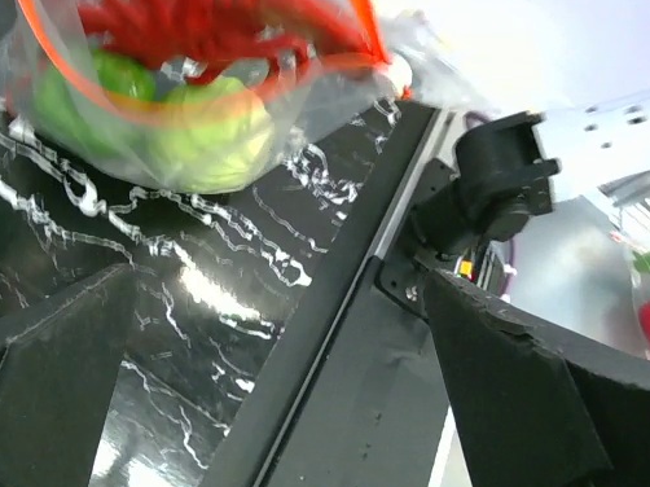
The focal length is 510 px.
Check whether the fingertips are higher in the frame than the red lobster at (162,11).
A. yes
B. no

B

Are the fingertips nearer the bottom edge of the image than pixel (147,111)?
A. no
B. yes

B

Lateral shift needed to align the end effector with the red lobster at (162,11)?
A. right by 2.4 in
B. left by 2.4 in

B

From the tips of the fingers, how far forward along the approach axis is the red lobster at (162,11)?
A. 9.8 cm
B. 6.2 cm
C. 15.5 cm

C

